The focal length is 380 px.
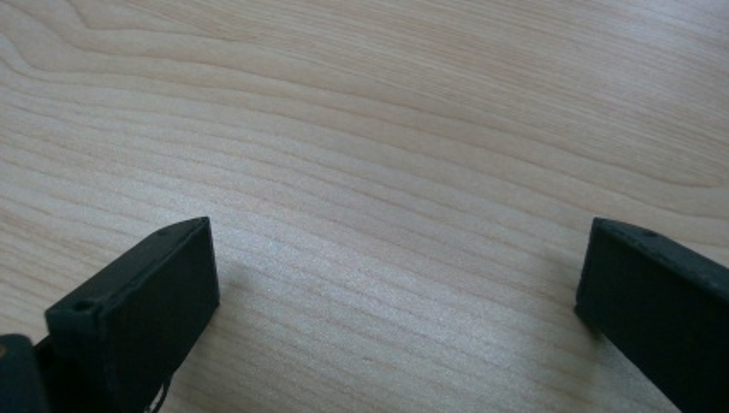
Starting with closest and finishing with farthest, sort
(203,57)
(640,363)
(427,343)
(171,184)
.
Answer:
1. (640,363)
2. (427,343)
3. (171,184)
4. (203,57)

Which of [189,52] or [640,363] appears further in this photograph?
[189,52]

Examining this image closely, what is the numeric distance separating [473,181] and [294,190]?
54 millimetres

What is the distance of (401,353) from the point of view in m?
0.092

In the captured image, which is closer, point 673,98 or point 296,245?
point 296,245

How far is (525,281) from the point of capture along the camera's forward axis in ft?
0.326

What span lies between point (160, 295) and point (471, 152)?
93 mm

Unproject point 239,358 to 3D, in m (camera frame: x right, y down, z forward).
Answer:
(-0.030, 0.037, 0.091)

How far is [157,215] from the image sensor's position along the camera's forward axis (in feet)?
0.355

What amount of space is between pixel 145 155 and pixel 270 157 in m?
0.040

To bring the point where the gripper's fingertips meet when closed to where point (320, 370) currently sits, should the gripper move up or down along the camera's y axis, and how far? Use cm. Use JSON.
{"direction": "down", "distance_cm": 3.3}

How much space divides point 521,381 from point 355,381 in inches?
1.57

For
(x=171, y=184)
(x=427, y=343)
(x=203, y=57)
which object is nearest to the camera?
(x=427, y=343)

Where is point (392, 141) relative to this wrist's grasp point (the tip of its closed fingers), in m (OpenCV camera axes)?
(0.000, -0.027, 0.007)

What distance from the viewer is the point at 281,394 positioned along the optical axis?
0.088m

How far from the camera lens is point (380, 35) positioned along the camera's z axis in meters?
0.140

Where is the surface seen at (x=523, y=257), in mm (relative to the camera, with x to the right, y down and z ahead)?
(44, 14, 102)

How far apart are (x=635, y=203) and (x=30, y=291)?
17.0 cm

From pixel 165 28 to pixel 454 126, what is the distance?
11.6 cm

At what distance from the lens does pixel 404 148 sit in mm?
118

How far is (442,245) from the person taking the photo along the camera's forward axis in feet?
0.341

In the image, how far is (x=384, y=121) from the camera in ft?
0.402

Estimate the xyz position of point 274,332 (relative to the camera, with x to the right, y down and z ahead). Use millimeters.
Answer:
(-23, 32, 94)

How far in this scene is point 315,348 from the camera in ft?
0.302

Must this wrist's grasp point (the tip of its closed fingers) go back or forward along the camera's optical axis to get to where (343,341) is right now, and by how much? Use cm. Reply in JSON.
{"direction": "back", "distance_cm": 1.9}

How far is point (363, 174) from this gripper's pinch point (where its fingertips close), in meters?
0.018

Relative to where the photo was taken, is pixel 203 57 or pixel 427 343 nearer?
pixel 427 343
